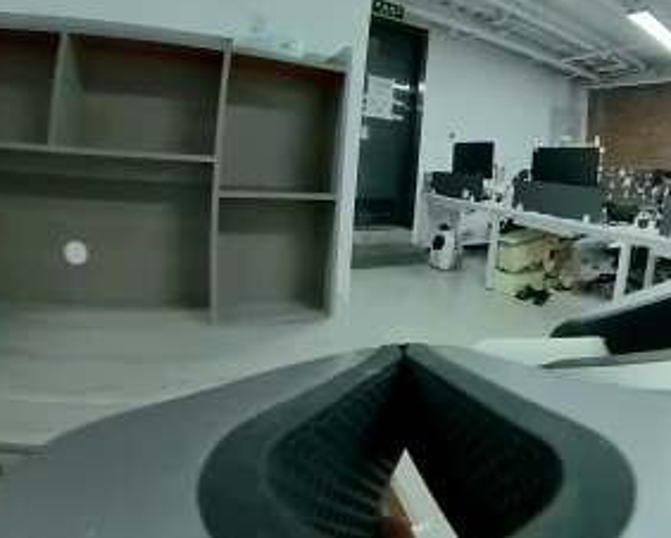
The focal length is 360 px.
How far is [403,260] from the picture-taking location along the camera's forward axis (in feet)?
12.31

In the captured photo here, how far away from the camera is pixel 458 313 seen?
2653 millimetres

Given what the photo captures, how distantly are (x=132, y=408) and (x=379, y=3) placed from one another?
3.22m

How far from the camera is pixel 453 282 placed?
10.731 feet

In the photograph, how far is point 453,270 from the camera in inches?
142.72

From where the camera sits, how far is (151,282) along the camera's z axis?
80.7 centimetres

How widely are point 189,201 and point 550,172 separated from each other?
254.2 cm

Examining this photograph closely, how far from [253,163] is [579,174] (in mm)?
2318

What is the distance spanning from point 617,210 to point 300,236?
90.64 inches

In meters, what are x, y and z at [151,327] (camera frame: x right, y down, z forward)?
(-0.369, 0.127, 0.721)

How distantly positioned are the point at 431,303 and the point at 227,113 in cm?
238.5

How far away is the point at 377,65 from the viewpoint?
3.38 m

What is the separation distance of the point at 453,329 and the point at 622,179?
5.094 feet

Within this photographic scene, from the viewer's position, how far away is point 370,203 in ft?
12.79

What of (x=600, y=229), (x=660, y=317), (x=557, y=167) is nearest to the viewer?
(x=660, y=317)

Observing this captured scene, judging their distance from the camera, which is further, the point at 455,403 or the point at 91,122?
the point at 91,122

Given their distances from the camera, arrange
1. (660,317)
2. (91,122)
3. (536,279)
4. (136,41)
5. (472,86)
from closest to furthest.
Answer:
(660,317)
(136,41)
(91,122)
(536,279)
(472,86)

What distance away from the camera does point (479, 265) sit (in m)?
3.81

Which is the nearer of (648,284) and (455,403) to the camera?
(455,403)

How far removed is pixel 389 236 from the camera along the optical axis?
3935 mm

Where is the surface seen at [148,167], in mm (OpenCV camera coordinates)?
(-403, -196, 718)

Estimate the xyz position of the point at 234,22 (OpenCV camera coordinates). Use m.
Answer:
(-0.247, -0.529, 0.671)

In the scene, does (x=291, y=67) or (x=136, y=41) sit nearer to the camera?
(x=136, y=41)
